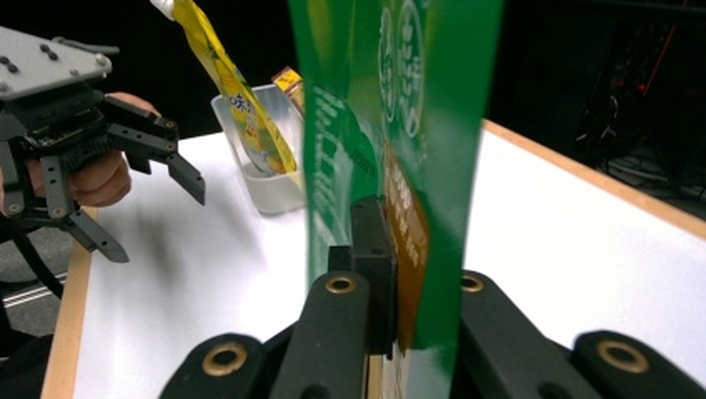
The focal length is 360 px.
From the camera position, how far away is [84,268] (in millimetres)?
323

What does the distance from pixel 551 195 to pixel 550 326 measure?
0.181m

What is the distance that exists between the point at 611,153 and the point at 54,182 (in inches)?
80.77

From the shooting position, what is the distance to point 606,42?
4.188 feet

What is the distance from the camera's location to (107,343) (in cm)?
26.1

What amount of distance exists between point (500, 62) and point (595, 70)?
13.25 inches

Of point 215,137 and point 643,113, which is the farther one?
point 643,113

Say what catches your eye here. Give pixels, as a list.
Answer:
- pouch (392, 135)

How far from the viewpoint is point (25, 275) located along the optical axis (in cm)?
124.2

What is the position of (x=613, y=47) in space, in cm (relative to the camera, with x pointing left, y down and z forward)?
(-98.2, -57.2, 135.0)

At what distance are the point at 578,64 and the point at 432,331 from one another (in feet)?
5.326

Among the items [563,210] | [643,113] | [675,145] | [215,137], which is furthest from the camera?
[643,113]

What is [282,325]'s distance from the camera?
10.59 inches

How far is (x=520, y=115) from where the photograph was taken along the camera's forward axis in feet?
5.073

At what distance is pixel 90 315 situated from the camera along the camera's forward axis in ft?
0.922

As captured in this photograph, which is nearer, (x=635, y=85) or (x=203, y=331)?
(x=203, y=331)

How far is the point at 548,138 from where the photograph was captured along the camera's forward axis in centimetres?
155.2

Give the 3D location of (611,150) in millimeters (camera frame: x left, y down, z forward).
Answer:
(-1224, -231, 1695)
